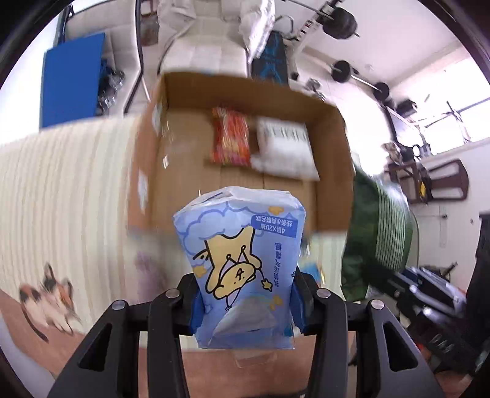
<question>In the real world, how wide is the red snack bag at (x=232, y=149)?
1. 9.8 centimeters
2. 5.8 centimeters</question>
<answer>2</answer>
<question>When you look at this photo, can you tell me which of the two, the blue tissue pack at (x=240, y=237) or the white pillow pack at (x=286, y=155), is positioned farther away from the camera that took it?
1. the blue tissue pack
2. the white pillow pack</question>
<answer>2</answer>
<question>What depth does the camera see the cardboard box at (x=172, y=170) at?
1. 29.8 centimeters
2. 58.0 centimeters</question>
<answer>1</answer>
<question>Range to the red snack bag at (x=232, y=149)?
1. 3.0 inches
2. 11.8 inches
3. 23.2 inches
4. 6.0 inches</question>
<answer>2</answer>
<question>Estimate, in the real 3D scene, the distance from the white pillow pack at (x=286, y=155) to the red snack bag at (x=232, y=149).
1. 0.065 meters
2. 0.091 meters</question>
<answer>2</answer>
